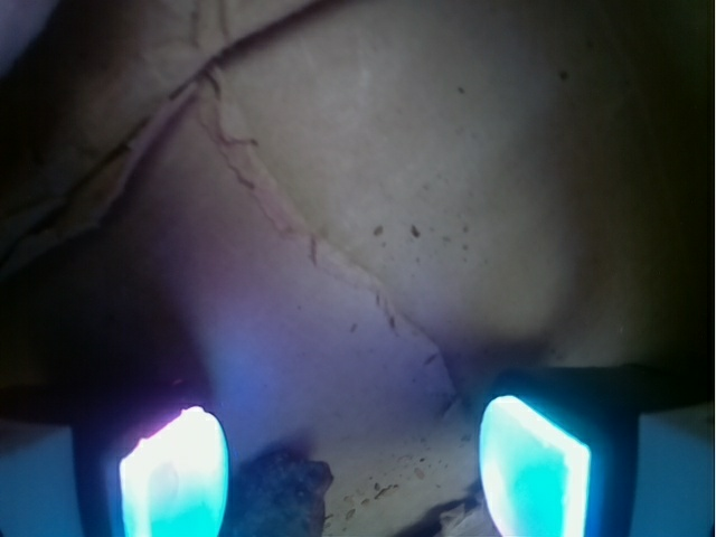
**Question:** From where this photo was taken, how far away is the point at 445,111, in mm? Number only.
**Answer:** 69

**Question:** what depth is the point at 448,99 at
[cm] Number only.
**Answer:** 6.8

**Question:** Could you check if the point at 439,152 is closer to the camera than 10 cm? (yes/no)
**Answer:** Yes

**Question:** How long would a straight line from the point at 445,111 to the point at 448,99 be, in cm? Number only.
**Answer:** 0.2

